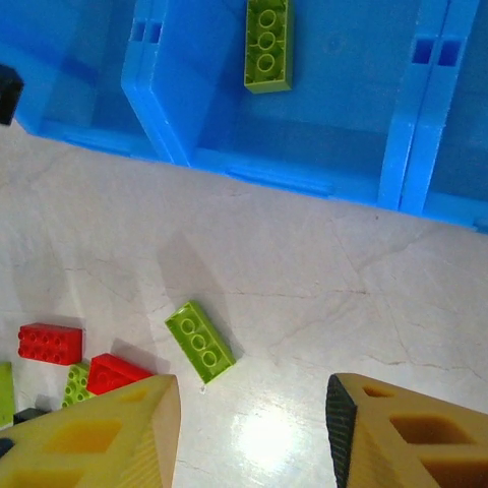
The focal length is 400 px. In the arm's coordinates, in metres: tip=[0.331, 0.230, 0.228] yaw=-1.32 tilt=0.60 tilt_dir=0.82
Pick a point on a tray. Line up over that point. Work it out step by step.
Tray: pixel (405, 153)
Spot straight below the gripper: (354, 303)
Offset right in the picture ≈ 0.036 m
Offset up in the picture ≈ 0.082 m
Picture right, in the arm's axes = (cos(yaw), sin(yaw)) = (cos(-1.32), sin(-1.32)) = (0.248, -0.969)
Picture up, in the arm's axes = (-sin(yaw), cos(yaw)) = (0.969, 0.248)
Move = offset right × picture right + offset up × picture up = 0.036 × (0.248, -0.969) + 0.082 × (0.969, 0.248) = (0.088, -0.015) m
Target = tip + move = (0.331, 0.230) + (0.088, -0.015) = (0.419, 0.215) m
Distance to move = √(0.088² + (-0.015)²) = 0.089 m
Lined up to begin with (within 0.02 m)? 0.089 ≥ 0.02, so no
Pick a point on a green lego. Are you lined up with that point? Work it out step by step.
Green lego: pixel (267, 41)
Spot straight below the gripper: (354, 303)
Offset right in the picture ≈ -0.055 m
Offset up in the picture ≈ 0.194 m
Picture right, in the arm's axes = (cos(yaw), sin(yaw)) = (cos(-1.32), sin(-1.32)) = (0.248, -0.969)
Picture up, in the arm's axes = (-sin(yaw), cos(yaw)) = (0.969, 0.248)
Move = offset right × picture right + offset up × picture up = -0.055 × (0.248, -0.969) + 0.194 × (0.969, 0.248) = (0.174, 0.101) m
Target = tip + move = (0.331, 0.230) + (0.174, 0.101) = (0.505, 0.331) m
Distance to move = √(0.174² + 0.101²) = 0.201 m
Lined up (within 0.02 m)? 0.201 ≥ 0.02, so no
